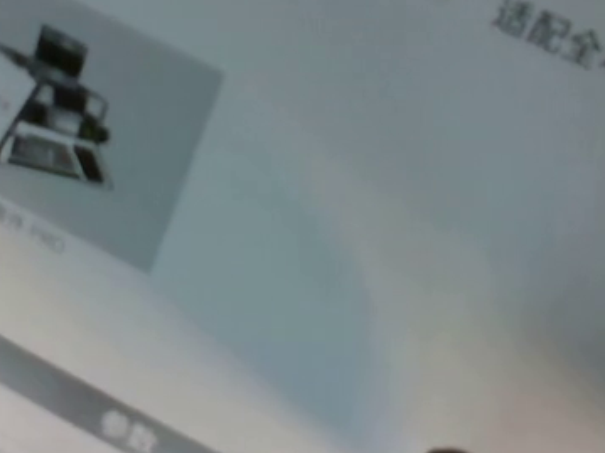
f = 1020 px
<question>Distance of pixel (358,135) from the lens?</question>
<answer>13.1 centimeters</answer>
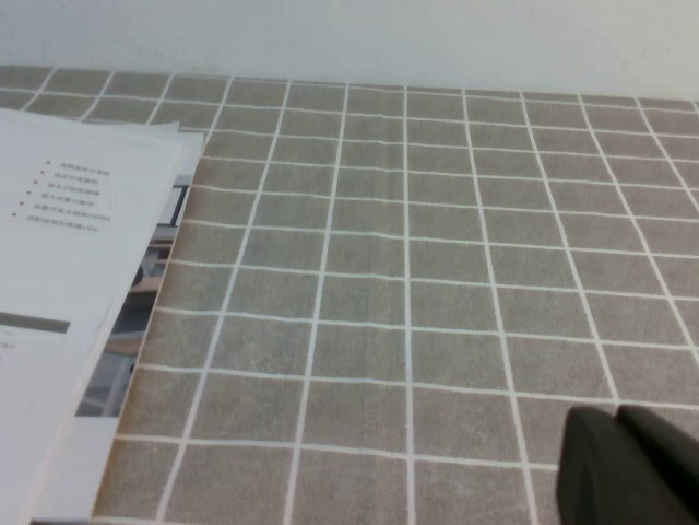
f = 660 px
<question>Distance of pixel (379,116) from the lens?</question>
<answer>51.3 centimeters</answer>
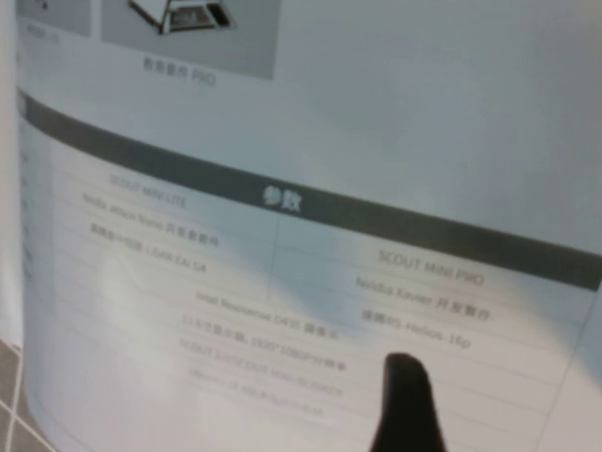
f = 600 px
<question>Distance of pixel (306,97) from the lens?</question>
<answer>13.9 centimeters</answer>
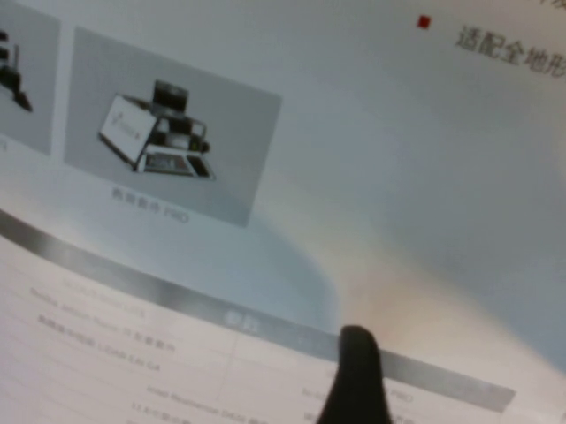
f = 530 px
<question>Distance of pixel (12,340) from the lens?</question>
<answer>15.4 centimeters</answer>
